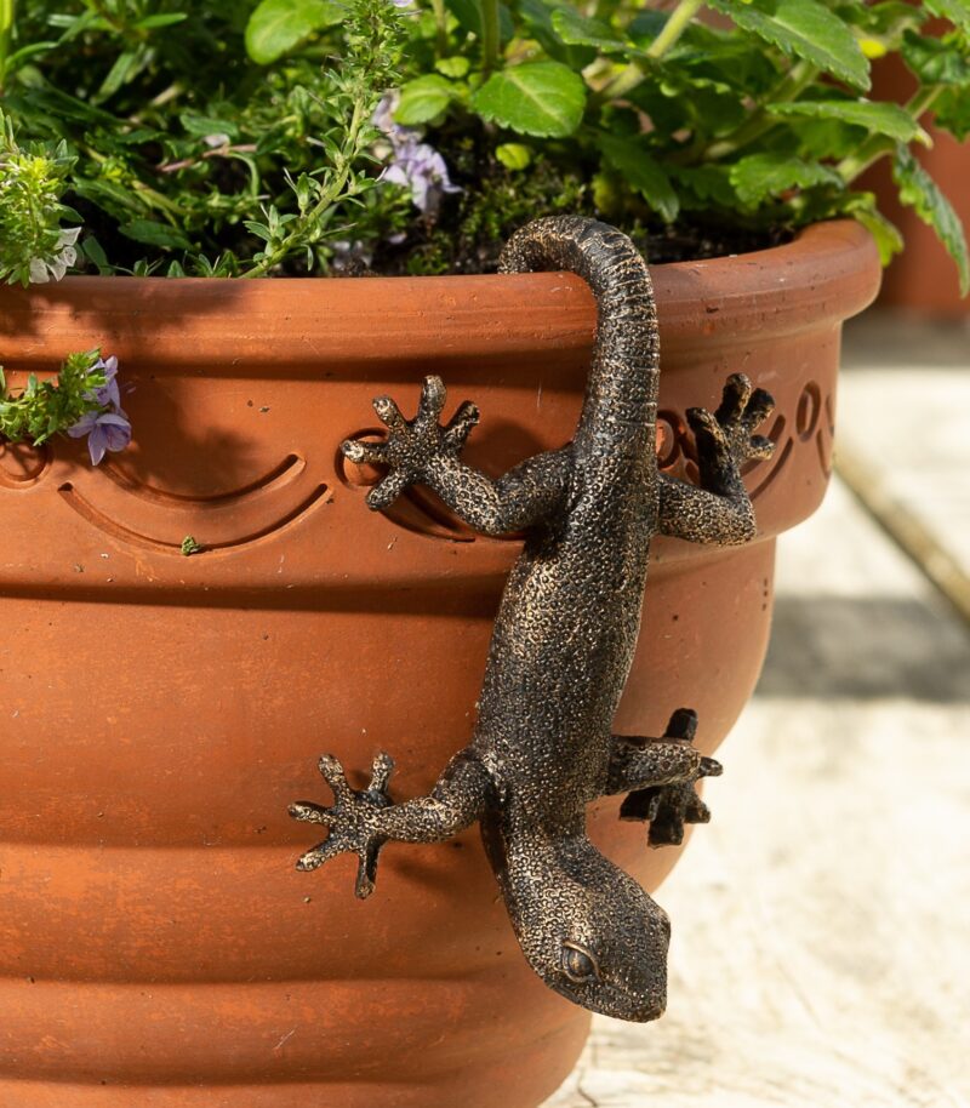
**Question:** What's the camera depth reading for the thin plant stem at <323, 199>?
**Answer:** Close to 52.7 cm.

